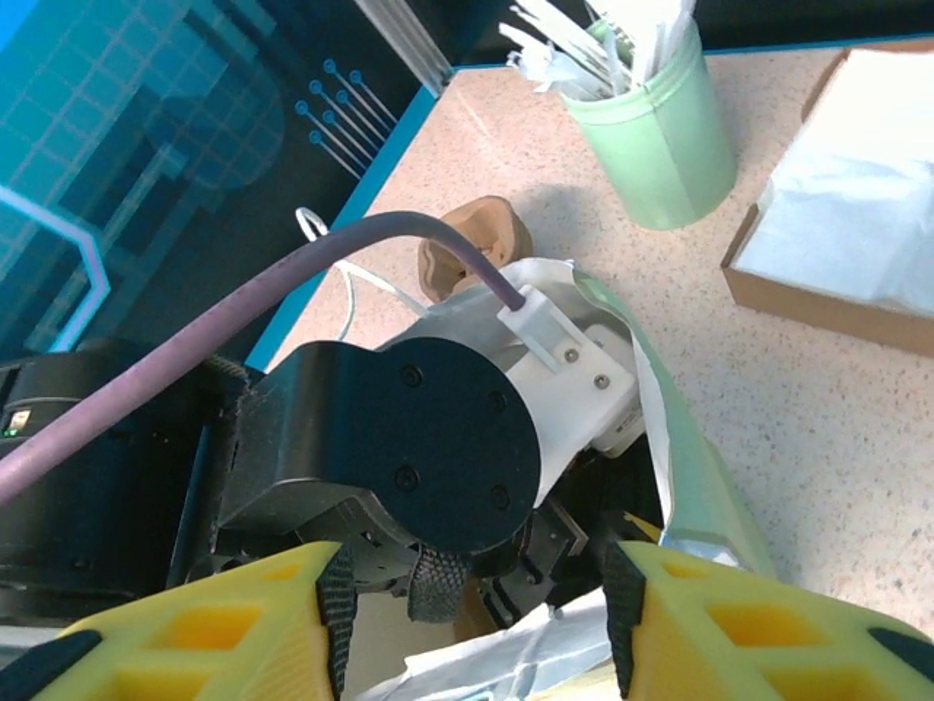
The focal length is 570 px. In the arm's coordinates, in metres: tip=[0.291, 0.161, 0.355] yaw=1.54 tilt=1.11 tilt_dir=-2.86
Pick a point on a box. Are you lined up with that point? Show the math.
Box: pixel (890, 327)
Spot straight below the gripper: (781, 669)
Error right in the picture ≈ 0.119 m
Error up in the picture ≈ 0.185 m
Picture right, in the arm's axes = (cos(yaw), sin(yaw)) = (cos(1.54), sin(1.54)) = (0.031, 1.000)
Picture up, in the arm's axes = (-sin(yaw), cos(yaw)) = (-1.000, 0.031)
Move = error right × picture right + error up × picture up = 0.119 × (0.031, 1.000) + 0.185 × (-1.000, 0.031) = (-0.181, 0.125) m
Target = tip + move = (0.291, 0.161) + (-0.181, 0.125) = (0.110, 0.286) m
Distance to move = √((-0.181)² + 0.125²) = 0.220 m
Lined up (within 0.02 m)? 0.220 ≥ 0.02, so no
